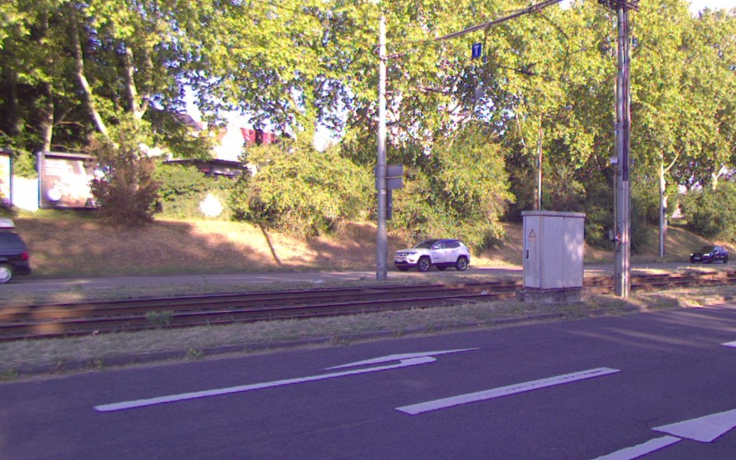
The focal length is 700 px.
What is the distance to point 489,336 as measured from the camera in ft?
33.0

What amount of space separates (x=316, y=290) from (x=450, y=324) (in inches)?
327

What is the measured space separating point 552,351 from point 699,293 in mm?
8954

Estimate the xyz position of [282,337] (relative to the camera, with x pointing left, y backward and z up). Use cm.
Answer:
(107, -936, -134)

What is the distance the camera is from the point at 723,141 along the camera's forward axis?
65.2m

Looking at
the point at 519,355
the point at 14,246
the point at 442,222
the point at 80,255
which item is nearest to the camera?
the point at 519,355

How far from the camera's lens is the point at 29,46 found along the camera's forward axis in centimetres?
3495

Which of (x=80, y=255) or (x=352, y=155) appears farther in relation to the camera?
(x=352, y=155)

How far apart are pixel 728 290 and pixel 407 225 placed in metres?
30.4

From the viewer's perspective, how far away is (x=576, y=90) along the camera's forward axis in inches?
2282

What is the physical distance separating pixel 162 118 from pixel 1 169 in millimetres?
9330

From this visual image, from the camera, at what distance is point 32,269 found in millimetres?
25228

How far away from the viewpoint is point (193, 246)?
36.0 m

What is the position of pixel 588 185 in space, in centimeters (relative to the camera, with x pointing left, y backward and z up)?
(-1906, -5873, 373)

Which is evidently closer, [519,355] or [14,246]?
[519,355]

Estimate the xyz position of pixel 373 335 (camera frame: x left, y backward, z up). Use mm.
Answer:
(-97, -10034, -1430)

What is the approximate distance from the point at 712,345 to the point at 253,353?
608cm

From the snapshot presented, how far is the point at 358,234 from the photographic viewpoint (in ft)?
142

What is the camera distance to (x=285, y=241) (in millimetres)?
39179

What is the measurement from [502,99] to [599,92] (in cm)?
1355

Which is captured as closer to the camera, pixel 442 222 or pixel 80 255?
pixel 80 255

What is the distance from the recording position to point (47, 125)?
132 ft

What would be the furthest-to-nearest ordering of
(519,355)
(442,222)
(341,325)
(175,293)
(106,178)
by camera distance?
1. (442,222)
2. (106,178)
3. (175,293)
4. (341,325)
5. (519,355)
